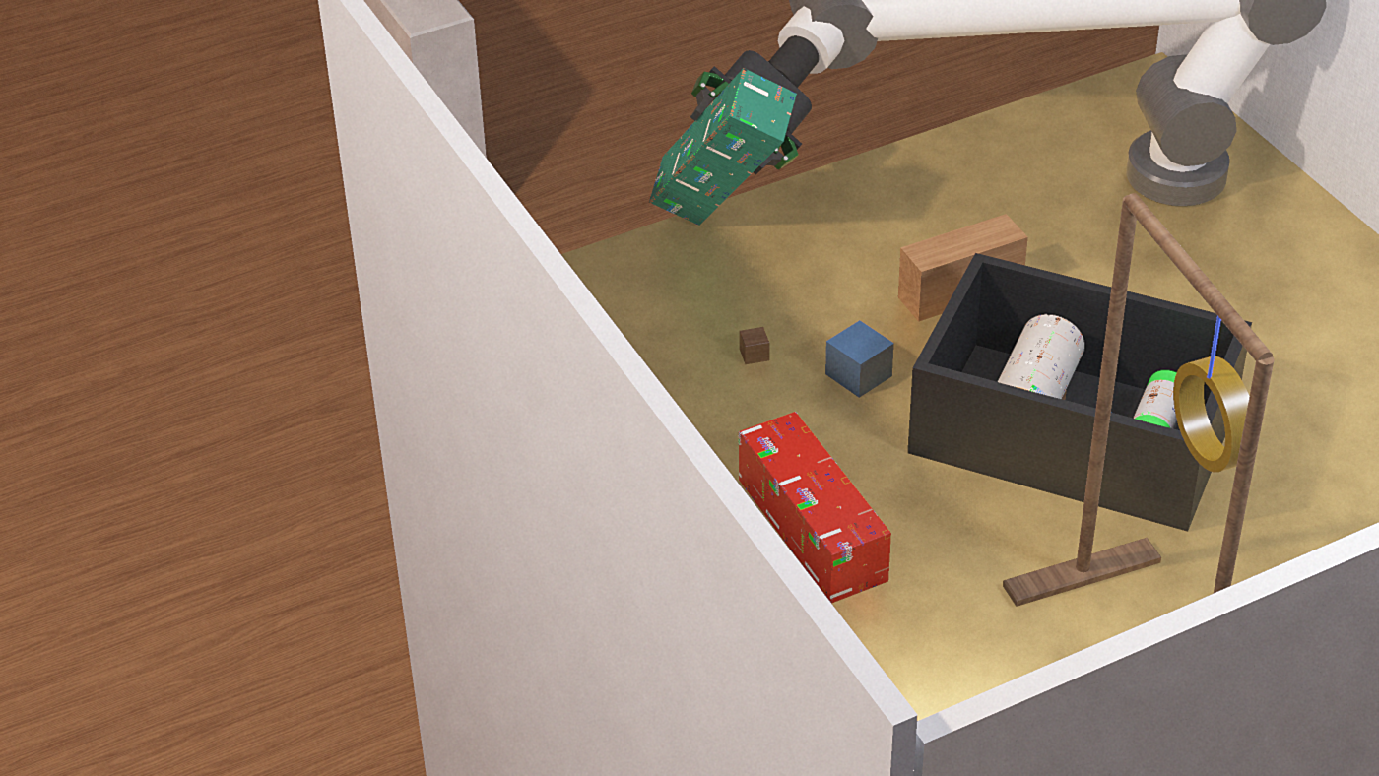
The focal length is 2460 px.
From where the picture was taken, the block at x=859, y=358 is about 8.6 ft away.
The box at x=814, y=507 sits 7.9 ft from the camera.
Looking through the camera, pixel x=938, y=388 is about 8.2 ft away.
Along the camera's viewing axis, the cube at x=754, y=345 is 8.8 ft out.
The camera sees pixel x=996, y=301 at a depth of 8.7 ft.
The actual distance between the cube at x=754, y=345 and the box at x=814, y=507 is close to 1.0 ft.
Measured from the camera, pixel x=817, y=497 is 8.0 ft away.
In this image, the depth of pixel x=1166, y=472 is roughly 8.0 ft.
